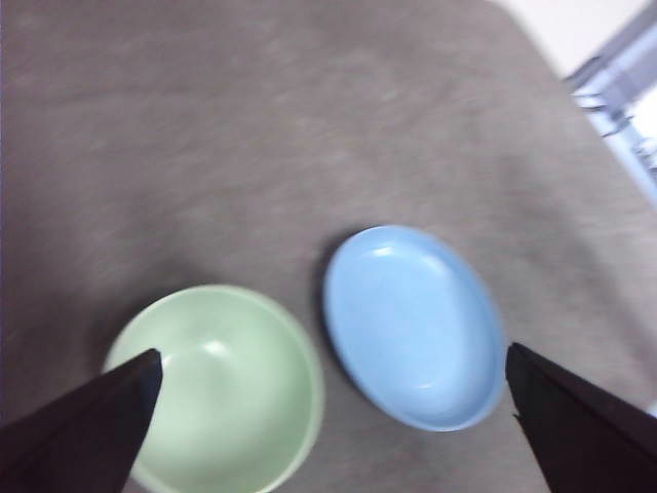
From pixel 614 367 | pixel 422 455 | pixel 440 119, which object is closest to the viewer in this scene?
pixel 422 455

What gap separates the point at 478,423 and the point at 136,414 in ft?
1.35

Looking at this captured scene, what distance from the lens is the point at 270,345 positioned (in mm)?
358

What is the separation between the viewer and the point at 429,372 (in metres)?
0.44

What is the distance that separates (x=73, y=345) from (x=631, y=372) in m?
0.64

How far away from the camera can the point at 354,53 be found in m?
0.66

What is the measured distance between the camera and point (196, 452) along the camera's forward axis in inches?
12.71

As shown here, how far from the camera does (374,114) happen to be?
2.004 feet

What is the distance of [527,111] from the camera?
0.83 metres

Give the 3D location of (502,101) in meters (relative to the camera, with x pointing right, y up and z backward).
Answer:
(0.287, 0.252, -0.808)

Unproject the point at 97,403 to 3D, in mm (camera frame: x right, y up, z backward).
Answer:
(-48, -31, -94)

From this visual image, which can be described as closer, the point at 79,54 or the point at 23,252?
the point at 23,252

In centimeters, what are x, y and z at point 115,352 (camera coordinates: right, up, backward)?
(-13.3, -6.4, -28.2)

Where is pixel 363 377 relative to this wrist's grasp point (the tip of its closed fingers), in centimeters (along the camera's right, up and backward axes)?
(2.3, -8.3, -27.7)

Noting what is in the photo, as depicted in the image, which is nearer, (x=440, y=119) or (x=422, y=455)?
(x=422, y=455)

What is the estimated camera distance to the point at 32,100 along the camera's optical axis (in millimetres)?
390

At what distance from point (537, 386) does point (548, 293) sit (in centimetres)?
55.2

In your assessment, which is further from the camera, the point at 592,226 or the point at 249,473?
the point at 592,226

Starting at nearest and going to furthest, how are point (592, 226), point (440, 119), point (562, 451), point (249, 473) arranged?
point (562, 451)
point (249, 473)
point (440, 119)
point (592, 226)

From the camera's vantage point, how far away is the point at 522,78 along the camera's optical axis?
897 millimetres

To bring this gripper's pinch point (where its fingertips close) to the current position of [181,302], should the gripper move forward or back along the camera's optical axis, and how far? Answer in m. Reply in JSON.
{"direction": "forward", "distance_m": 0.195}

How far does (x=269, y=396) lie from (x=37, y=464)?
0.931ft

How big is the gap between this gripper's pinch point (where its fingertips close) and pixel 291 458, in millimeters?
228

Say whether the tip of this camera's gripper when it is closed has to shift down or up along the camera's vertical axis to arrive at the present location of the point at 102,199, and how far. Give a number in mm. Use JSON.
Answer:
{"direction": "up", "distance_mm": 68}

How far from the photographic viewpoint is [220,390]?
0.35 meters

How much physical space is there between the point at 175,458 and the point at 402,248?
11.58 inches
